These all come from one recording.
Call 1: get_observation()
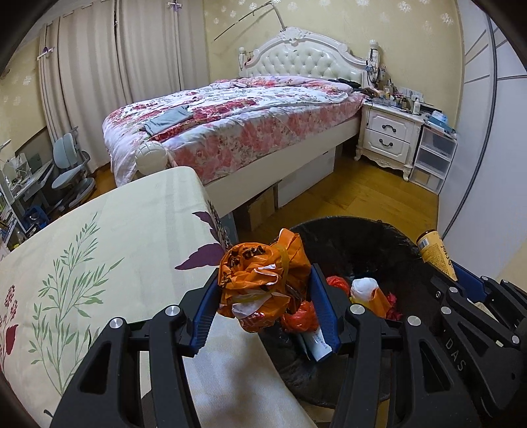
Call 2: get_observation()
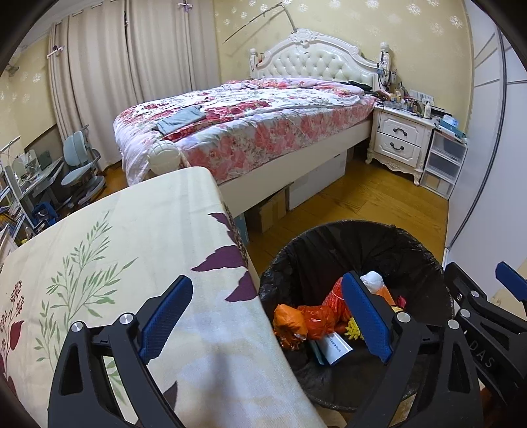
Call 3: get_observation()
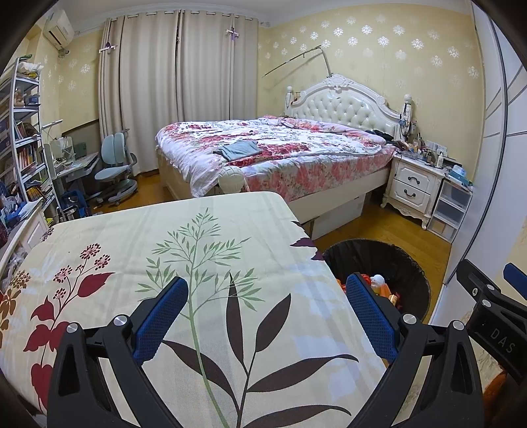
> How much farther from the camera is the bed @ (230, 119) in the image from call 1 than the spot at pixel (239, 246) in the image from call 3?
306 millimeters.
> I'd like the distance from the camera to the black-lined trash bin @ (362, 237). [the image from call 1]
306 millimeters.
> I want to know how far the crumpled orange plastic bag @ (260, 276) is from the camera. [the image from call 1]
90 millimeters.
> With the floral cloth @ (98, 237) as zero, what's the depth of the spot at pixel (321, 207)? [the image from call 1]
992 millimeters.
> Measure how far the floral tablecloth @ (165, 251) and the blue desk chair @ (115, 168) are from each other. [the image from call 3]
2306 millimeters.
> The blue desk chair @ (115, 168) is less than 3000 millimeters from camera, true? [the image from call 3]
Yes.
